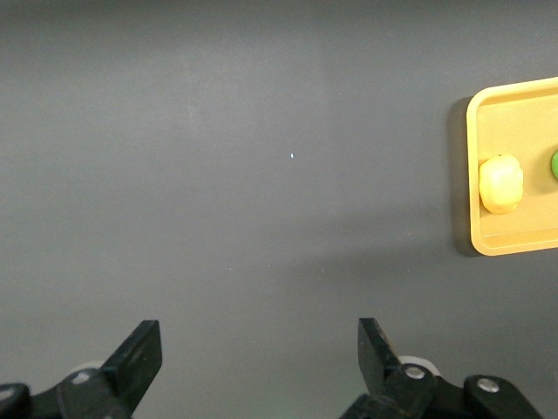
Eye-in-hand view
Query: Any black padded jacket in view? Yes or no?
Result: no
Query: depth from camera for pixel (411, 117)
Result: around 53.2cm
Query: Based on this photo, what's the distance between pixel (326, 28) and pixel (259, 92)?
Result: around 13.8cm
